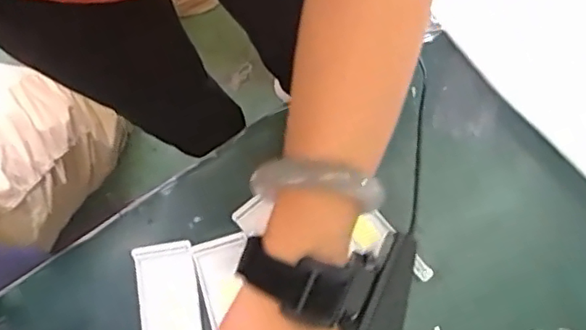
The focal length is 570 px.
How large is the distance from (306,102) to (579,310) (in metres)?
0.253

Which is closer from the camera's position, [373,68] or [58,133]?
[373,68]

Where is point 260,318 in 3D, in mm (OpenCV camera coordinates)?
(-17, 82, 308)

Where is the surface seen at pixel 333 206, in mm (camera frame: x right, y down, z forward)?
(21, 21, 293)

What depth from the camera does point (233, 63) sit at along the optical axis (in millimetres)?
1210

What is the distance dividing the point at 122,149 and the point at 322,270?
36.55 inches

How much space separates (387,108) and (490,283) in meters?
0.173

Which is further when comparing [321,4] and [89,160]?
[89,160]

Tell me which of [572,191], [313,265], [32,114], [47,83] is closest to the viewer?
[313,265]

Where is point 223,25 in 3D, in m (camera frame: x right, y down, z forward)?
(-0.143, -0.294, 1.227)

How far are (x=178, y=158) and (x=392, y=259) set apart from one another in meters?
0.962

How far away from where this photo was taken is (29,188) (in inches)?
32.40

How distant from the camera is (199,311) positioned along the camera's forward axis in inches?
15.80

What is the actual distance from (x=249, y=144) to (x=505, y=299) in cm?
24.2

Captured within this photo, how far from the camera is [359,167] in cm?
29.9

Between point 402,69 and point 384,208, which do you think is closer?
point 402,69

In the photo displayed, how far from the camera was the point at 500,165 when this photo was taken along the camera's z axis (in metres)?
0.409

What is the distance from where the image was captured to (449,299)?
0.397 m

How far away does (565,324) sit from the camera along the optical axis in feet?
1.273

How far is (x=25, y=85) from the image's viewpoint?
3.173 ft

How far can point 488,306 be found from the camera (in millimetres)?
397

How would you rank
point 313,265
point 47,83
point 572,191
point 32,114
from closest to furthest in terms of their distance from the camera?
point 313,265 < point 572,191 < point 32,114 < point 47,83

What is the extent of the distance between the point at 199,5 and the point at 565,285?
0.969 metres
